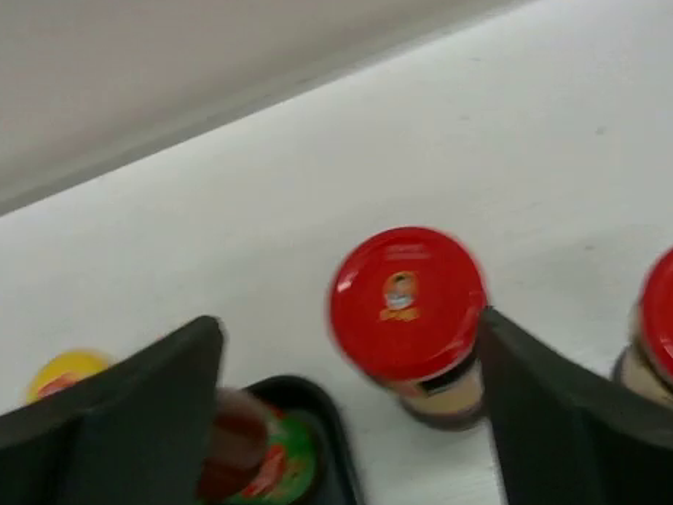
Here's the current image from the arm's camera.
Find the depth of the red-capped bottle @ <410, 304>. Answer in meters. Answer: around 0.227 m
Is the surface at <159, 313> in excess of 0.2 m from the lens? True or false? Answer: true
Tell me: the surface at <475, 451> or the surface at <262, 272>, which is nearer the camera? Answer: the surface at <475, 451>
